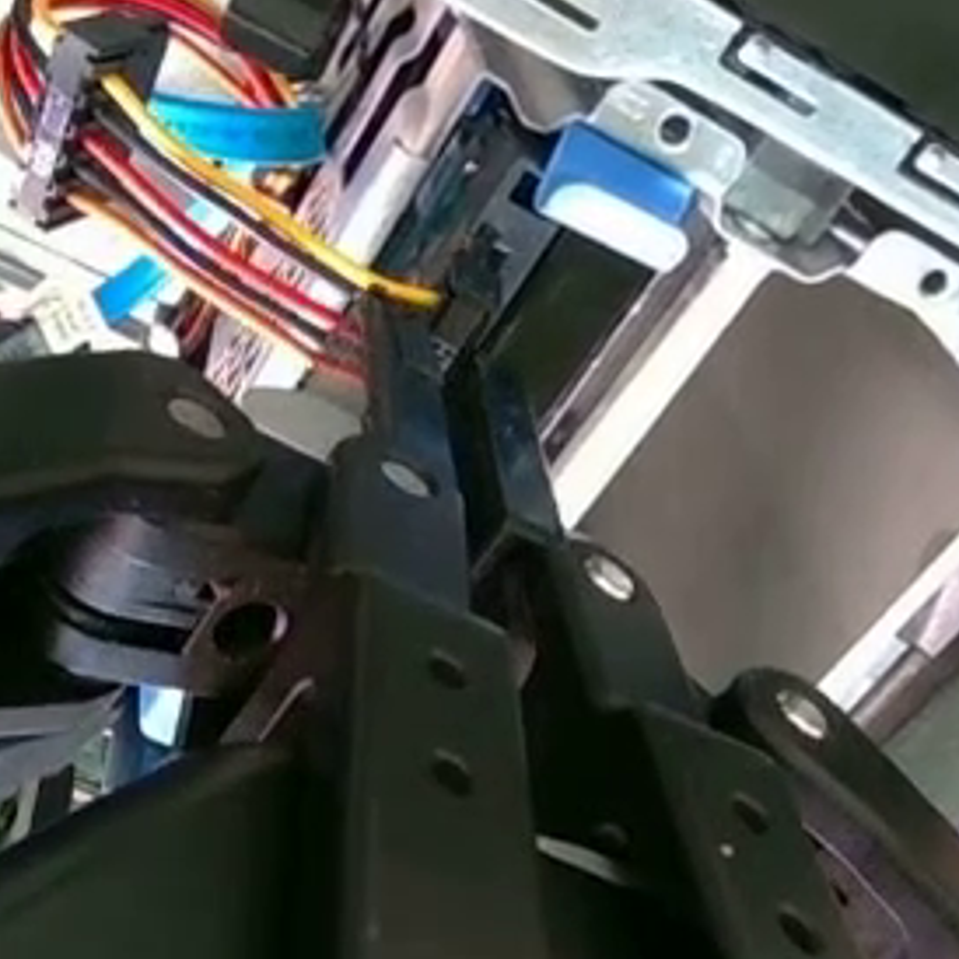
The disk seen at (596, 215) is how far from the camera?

146 mm.

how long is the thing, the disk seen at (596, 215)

17 mm.

